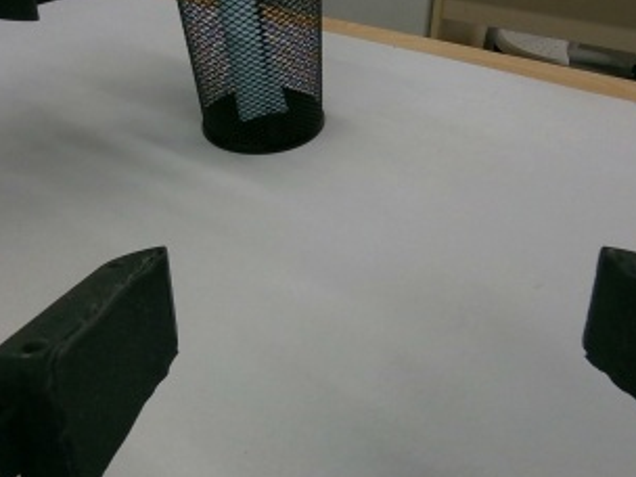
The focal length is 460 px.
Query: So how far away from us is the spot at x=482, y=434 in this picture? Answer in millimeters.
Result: Around 153 millimeters.
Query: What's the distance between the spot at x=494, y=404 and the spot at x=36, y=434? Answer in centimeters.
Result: About 14.6 centimeters, straight-line.
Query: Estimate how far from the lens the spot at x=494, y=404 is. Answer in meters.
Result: About 0.161 meters.
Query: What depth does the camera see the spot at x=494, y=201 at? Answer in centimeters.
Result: The spot at x=494, y=201 sits about 24.5 centimeters away.
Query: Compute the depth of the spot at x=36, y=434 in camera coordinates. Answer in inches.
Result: Roughly 2.4 inches from the viewpoint.
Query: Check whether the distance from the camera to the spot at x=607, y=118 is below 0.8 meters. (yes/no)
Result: yes
